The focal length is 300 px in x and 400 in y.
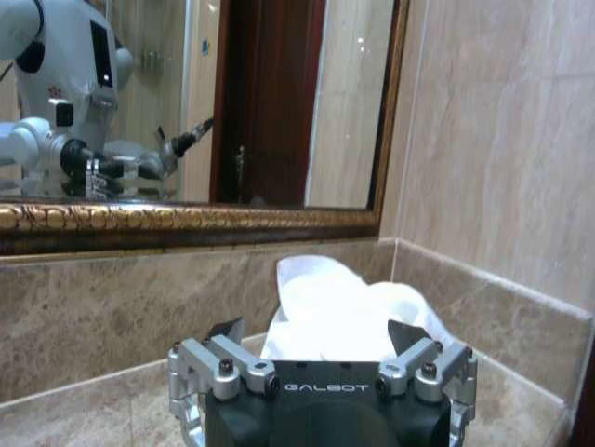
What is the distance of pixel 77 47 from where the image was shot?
0.839m

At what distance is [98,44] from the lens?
35.12 inches

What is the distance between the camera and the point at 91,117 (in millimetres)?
874
